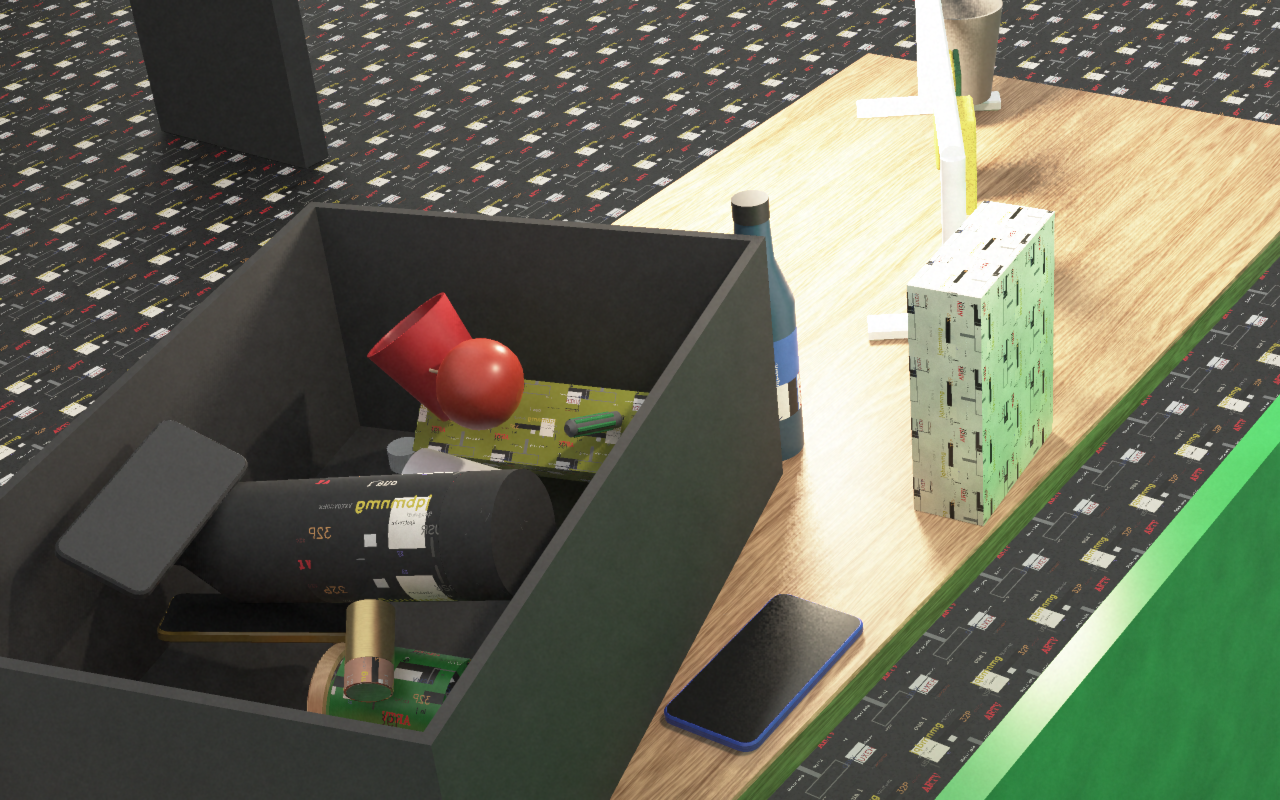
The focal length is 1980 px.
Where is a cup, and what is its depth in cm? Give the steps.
Location: (421, 349)
Endpoints: (406, 389), (462, 324)
Span in pixels = √((462 - 406)² + (389 - 324)²) = 86 px
Real span ≈ 6.6 cm
Distance from the camera = focal length × real span / span in pixels = 1980 × 6.6 / 86 = 152.0 cm
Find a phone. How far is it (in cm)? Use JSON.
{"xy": [250, 621], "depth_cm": 140.6}
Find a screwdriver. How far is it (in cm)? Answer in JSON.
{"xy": [593, 424], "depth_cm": 151.1}
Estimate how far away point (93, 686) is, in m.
1.13
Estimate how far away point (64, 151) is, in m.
4.51
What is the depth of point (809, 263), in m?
1.95
